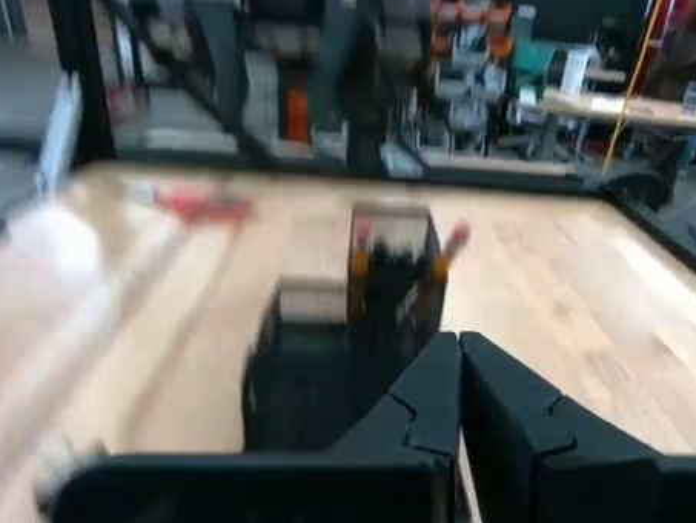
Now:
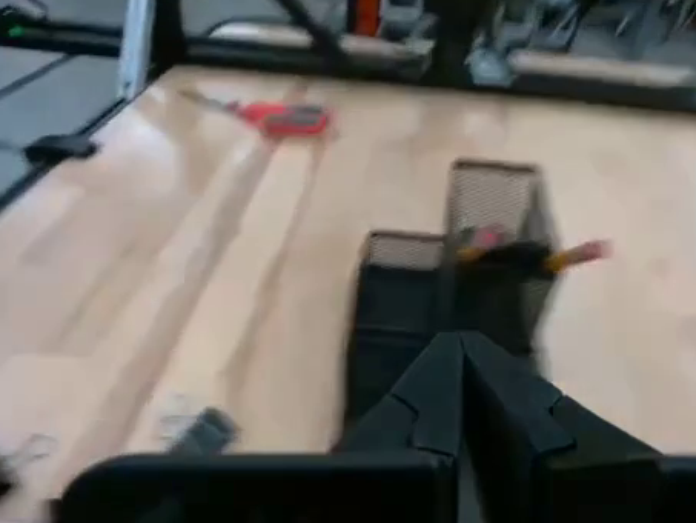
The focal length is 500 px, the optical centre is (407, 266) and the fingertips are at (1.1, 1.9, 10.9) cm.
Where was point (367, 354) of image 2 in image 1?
[267, 388]
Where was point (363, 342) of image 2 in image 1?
[267, 378]
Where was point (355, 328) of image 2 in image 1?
[258, 369]
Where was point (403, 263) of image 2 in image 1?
[311, 315]
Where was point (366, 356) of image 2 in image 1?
[266, 389]
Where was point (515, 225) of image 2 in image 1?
[414, 250]
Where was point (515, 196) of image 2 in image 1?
[413, 236]
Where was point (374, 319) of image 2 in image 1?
[277, 360]
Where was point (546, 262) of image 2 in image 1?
[435, 265]
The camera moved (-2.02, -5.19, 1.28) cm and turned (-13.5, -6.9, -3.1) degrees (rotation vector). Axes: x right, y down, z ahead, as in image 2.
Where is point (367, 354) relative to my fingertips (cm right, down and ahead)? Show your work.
Same point in image 1: (267, 388)
Lens distortion: small
With the camera's turn undone = (267, 388) rotated by (13.5, 6.9, 3.1) degrees = (330, 261)
Parallax in y = 261 − 354 = -93 px
Pixels from centre = 261 − 266 = -5 px
Depth = (focal length × move down − pixels from centre × move ahead) / parallax = (500 × (-5.19) − (-5) × 1.28) / (-93) = (-2595 − (-6.4)) / (-93) = -2588.6 / (-93) = 27.8 cm
Right of the camera = (x − centre x) × depth / focal length = (367 − 407) × 27.8 / 500 = -2.2 cm
Down from the camera = (y − centre y) × depth / focal length = (354 − 266) × 27.8 / 500 = 4.9 cm
Offset = (right, down, depth) − fingertips = (-2.2, 4.9, 27.8) − (1.1, 1.9, 10.9) = (-3.3, 3.0, 16.9) cm
Between the fingers? no
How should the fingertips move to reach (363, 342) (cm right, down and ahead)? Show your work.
Same point in image 1: (267, 378)
Lens distortion: small
With the camera's turn undone = (267, 378) rotated by (13.5, 6.9, 3.1) degrees = (330, 251)
Parallax in y = 251 − 342 = -91 px
Pixels from centre = 251 − 266 = -15 px
Depth = (focal length × move down − pixels from centre × move ahead) / parallax = (500 × (-5.19) − (-15) × 1.28) / (-91) = (-2595 − (-19.2)) / (-91) = -2575.8 / (-91) = 28.3 cm
Right of the camera = (x − centre x) × depth / focal length = (363 − 407) × 28.3 / 500 = -2.5 cm
Down from the camera = (y − centre y) × depth / focal length = (342 − 266) × 28.3 / 500 = 4.3 cm
Offset = (right, down, depth) − fingertips = (-2.5, 4.3, 28.3) − (1.1, 1.9, 10.9) = (-3.6, 2.4, 17.4) cm
Between the fingers? no
